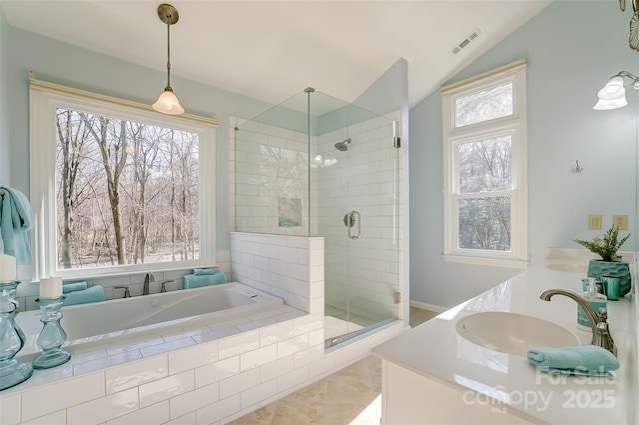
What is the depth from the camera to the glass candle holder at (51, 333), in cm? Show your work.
Edges: (46, 298), (52, 368)
True span across the view ≈ 33.6 cm
Span in pixels = √((52 − 46)² + (368 − 298)²) = 70 px
Focal length ≈ 270 px
Depth = focal length × true span ÷ span in pixels = 270 × 33.6 ÷ 70 = 129.6 cm
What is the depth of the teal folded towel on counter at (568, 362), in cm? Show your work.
Edges: (527, 360), (618, 360)
True span across the view ≈ 22.6 cm
Span in pixels = 618 − 527 = 91 px
Depth = focal length × true span ÷ span in pixels = 270 × 22.6 ÷ 91 = 67.1 cm
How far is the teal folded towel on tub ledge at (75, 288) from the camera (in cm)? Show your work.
Edges: (62, 289), (87, 284)
True span across the view ≈ 19.6 cm
Span in pixels = √((87 − 62)² + (289 − 284)²) = 25 px
Depth = focal length × true span ÷ span in pixels = 270 × 19.6 ÷ 25 = 211.7 cm
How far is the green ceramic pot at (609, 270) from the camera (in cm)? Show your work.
Edges: (587, 276), (631, 276)
True span across the view ≈ 22.0 cm
Span in pixels = 631 − 587 = 44 px
Depth = focal length × true span ÷ span in pixels = 270 × 22.0 ÷ 44 = 135.0 cm
